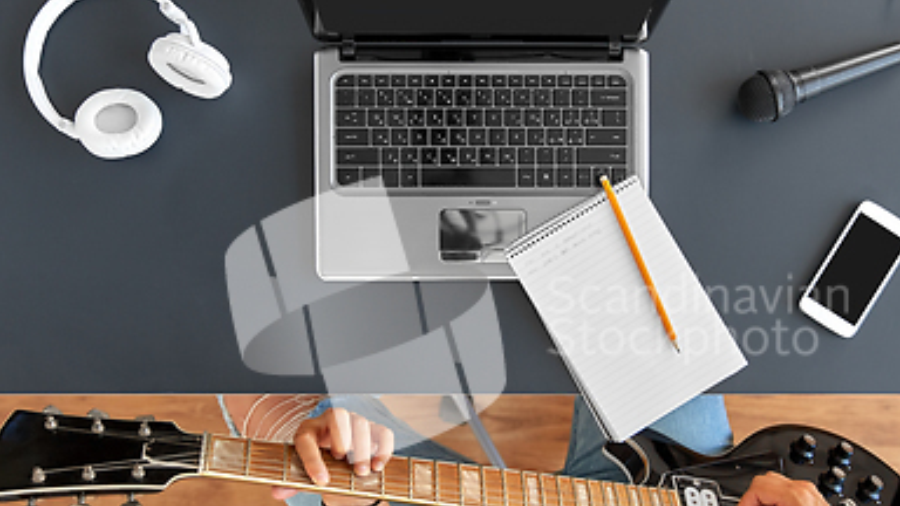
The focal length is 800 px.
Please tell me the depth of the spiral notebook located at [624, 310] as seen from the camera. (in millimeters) 759 millimeters.
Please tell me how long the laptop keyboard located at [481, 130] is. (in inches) Roughly 11.0 inches at its longest.
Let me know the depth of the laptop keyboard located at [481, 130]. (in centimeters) About 75.9 centimeters.
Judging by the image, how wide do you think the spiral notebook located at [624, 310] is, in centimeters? Somewhere near 14.7 centimeters.
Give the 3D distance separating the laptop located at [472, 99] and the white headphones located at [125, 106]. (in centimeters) Best guess: 31.8 centimeters.
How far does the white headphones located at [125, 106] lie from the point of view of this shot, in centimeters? 73.5 centimeters or so.
